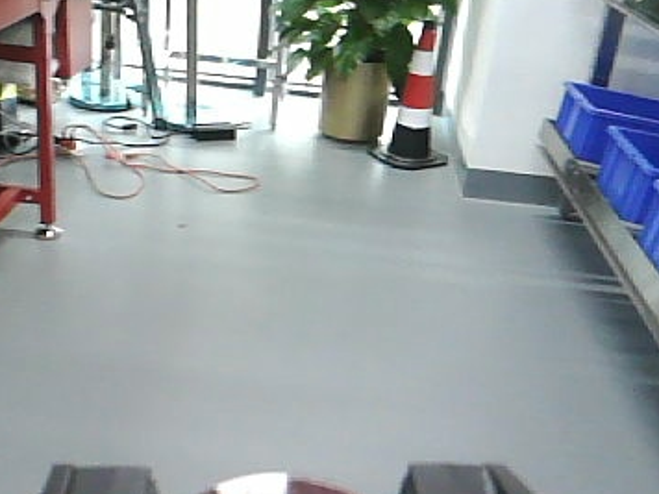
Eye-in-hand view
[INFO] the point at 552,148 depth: 281cm.
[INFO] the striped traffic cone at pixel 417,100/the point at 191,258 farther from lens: The striped traffic cone at pixel 417,100.
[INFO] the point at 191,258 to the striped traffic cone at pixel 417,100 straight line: 118cm.
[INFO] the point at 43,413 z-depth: 189cm.
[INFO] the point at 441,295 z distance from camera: 253cm.
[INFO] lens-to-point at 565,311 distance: 251cm.
